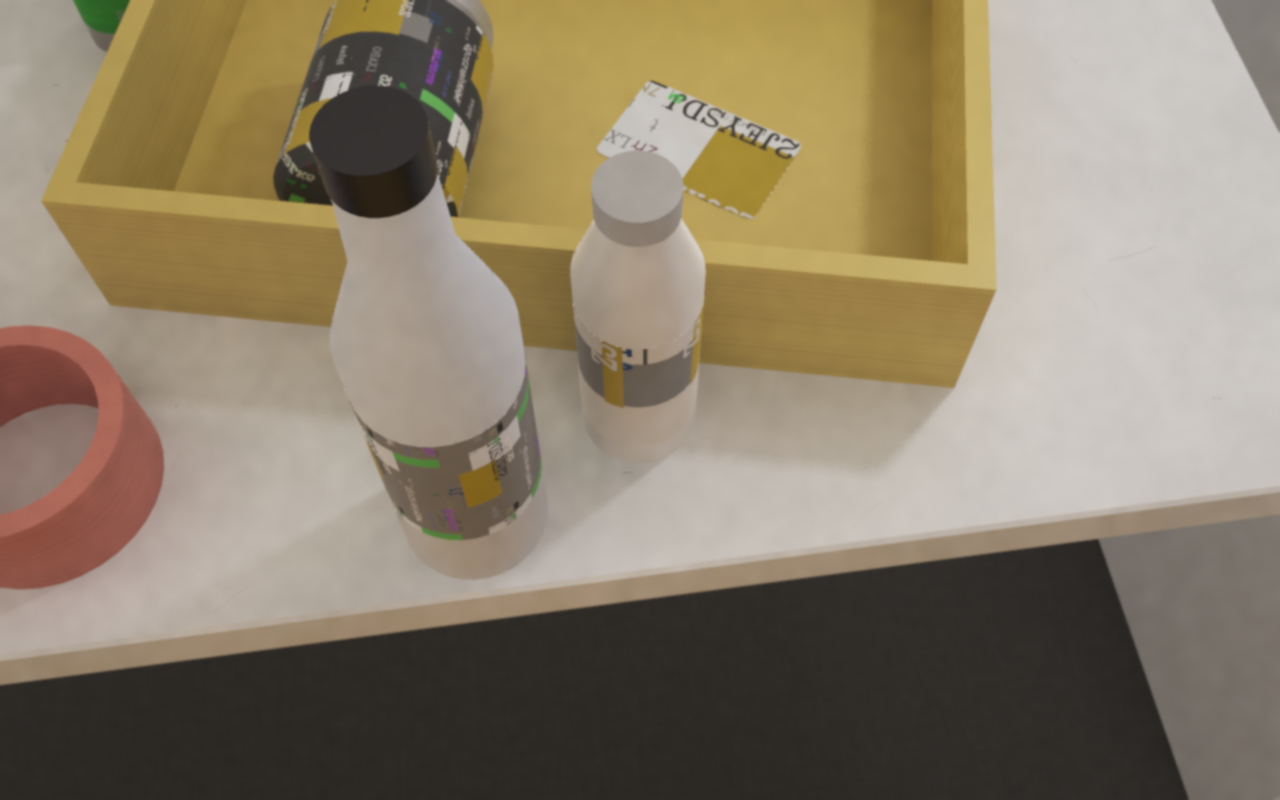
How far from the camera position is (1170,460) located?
52.8cm

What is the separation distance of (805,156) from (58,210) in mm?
333

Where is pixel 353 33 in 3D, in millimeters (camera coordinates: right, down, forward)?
(-124, -158, 540)

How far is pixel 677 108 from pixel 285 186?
0.653 ft

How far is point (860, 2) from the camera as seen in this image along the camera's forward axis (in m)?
0.66

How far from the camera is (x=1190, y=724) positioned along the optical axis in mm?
1351

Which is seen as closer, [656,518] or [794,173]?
[656,518]

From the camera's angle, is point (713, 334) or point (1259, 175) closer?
point (713, 334)

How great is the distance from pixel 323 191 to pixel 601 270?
165mm

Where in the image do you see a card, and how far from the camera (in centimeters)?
(704, 147), 60.9 centimeters

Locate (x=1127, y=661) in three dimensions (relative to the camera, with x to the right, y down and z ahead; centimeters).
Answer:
(56.5, 30.3, 145.3)

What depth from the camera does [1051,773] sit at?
1390 millimetres

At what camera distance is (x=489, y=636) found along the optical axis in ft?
4.82

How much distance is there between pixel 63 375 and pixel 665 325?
0.26m

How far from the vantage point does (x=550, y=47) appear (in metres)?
0.64

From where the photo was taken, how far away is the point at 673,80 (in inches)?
24.86

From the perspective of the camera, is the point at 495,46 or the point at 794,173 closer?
the point at 794,173

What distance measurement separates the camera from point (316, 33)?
2.127ft
